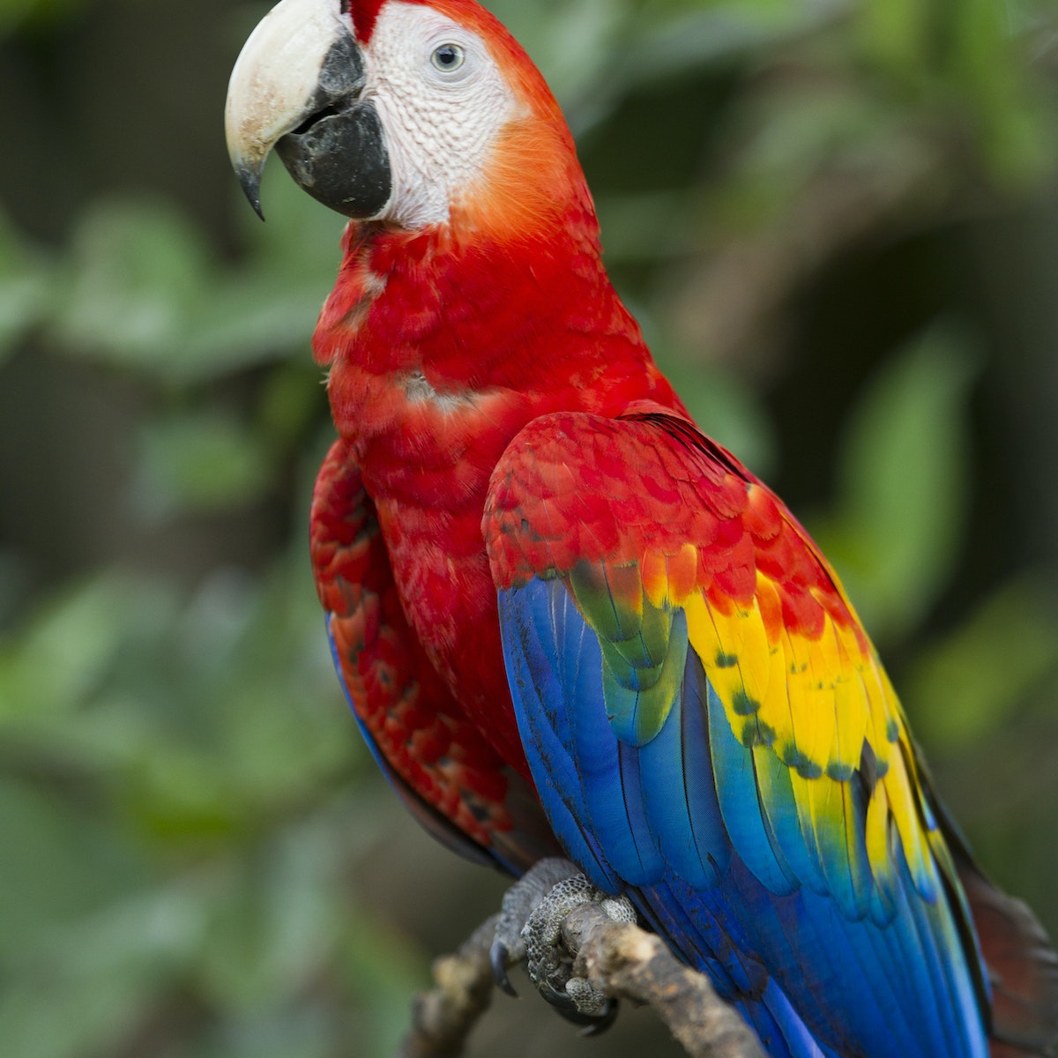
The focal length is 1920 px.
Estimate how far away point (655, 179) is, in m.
1.18
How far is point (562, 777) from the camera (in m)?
0.54
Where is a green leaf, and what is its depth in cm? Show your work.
Position in the image: (904, 483)
Edge pixels: (876, 634), (935, 329)
Size in pixels = √((935 − 876)² + (634 − 329)²) = 311 px
Physical size ≈ 14.0 cm
Depth = focal length × physical size ÷ size in pixels = 1920 × 14.0 ÷ 311 = 86.4 cm
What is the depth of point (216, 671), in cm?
86.4
